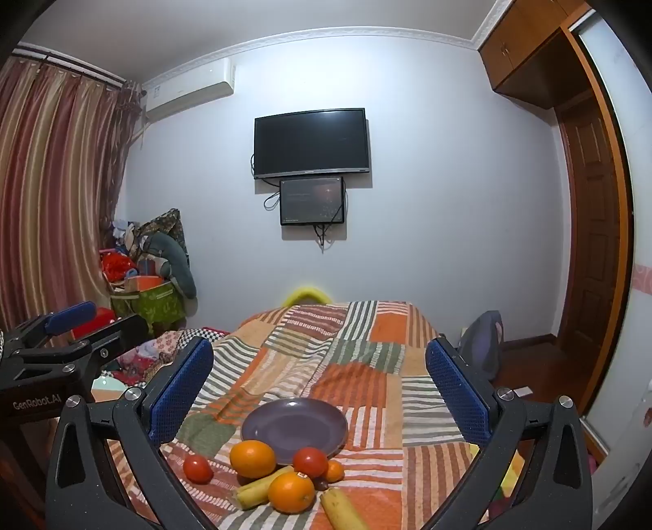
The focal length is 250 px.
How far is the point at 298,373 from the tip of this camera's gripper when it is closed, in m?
0.495

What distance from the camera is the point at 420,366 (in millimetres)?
619

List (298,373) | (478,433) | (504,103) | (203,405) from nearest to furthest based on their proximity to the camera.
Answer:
(478,433) < (203,405) < (298,373) < (504,103)

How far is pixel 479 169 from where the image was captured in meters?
1.343

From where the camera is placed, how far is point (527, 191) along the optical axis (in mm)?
1301

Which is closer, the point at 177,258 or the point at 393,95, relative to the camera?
the point at 393,95

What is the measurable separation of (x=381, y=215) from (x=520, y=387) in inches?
57.94

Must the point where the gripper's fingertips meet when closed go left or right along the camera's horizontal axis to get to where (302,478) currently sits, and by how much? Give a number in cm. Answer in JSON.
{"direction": "left", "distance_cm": 2.2}

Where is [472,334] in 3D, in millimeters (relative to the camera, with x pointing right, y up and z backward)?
(984, -415, -1366)

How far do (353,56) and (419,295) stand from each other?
69.23 inches

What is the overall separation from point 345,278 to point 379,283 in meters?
0.218

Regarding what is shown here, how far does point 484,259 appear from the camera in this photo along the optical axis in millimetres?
1443

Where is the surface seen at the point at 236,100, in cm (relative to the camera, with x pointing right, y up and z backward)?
(-60.5, 124.1, -146.8)

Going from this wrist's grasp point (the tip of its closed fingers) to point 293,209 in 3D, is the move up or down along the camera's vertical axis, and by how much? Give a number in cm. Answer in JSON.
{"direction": "up", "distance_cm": 40.2}

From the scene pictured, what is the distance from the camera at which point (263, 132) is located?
1.425 meters

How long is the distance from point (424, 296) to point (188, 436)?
1.526 meters

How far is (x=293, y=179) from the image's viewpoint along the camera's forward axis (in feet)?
4.772

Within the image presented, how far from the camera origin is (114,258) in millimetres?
1392

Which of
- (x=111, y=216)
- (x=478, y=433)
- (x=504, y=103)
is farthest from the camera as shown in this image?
(x=111, y=216)

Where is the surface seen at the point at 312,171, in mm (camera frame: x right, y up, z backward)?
(-36, 594, -1433)

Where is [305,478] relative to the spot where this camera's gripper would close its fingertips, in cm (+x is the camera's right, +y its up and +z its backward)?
(-1.8, -22.9, -11.1)

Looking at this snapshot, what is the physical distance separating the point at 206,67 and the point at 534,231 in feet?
9.046

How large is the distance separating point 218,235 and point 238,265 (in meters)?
0.252

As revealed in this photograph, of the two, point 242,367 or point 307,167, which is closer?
point 242,367

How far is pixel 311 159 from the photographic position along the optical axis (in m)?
1.422

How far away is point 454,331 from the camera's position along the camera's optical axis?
5.103 ft

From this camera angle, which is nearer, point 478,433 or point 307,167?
point 478,433
